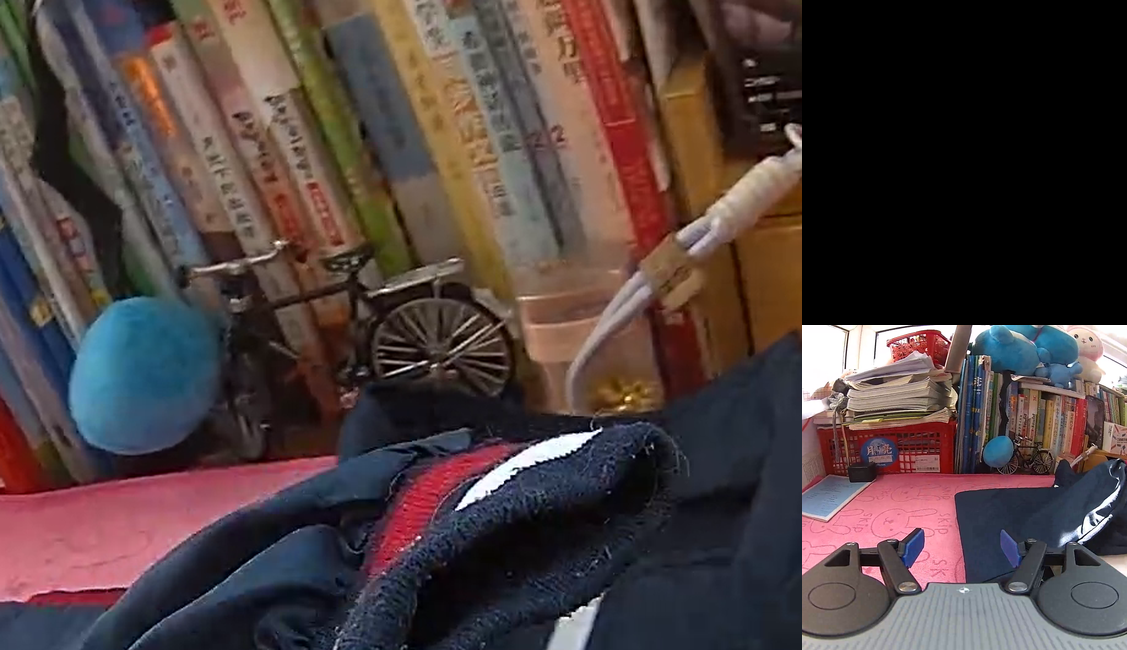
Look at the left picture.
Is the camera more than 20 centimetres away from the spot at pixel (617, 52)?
Yes
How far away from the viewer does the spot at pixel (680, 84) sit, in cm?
30 centimetres
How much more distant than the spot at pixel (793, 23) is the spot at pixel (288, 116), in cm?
9 centimetres
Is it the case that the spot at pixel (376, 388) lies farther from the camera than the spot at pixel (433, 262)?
No
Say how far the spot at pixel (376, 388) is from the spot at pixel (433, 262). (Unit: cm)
9 centimetres
